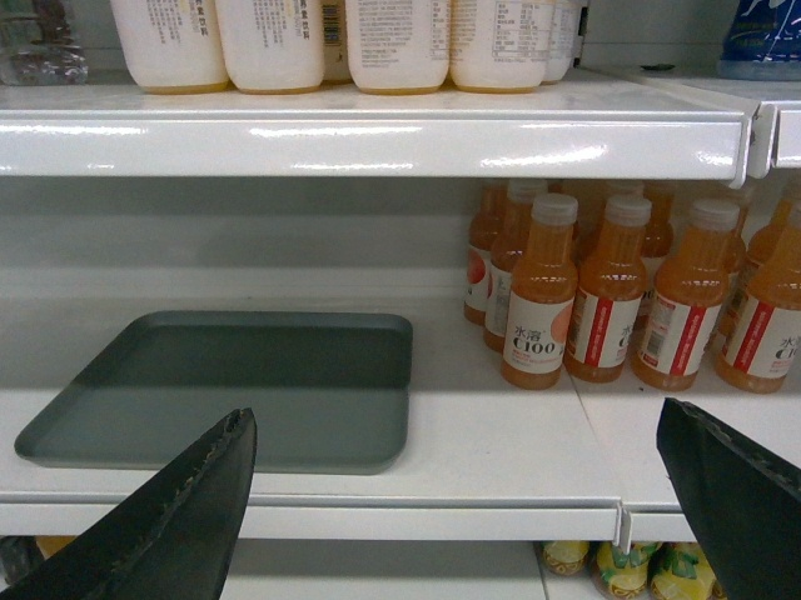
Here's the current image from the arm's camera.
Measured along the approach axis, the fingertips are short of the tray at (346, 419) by 283 millimeters.
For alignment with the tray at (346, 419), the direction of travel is left.
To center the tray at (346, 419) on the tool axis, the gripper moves 74 millimeters to the left and 260 millimeters down.
